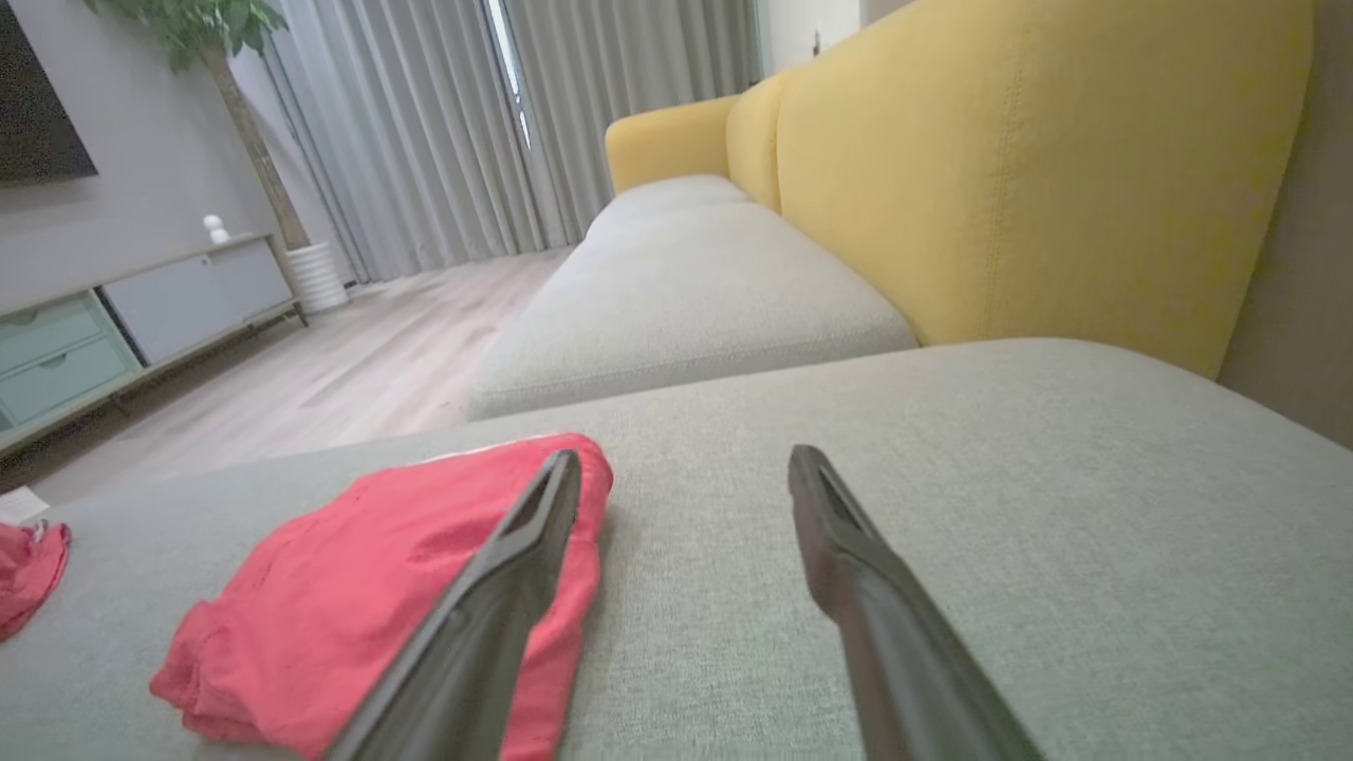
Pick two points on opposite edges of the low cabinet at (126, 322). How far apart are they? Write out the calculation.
Real size ≈ 36.1 cm
Endpoints: (107, 280), (151, 376)
Size in the image = √((151 - 107)² + (376 - 280)²) = 106 px
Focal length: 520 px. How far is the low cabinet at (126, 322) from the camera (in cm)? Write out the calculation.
Distance = focal length × real size / size in the image = 520 × 36.1 / 106 = 177.1 cm
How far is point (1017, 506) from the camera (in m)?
0.25
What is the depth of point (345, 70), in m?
3.07
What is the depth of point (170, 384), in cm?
225.1
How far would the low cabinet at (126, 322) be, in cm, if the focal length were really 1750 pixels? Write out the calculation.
Distance = focal length × real size / size in the image = 1750 × 36.1 / 106 = 596.0 cm
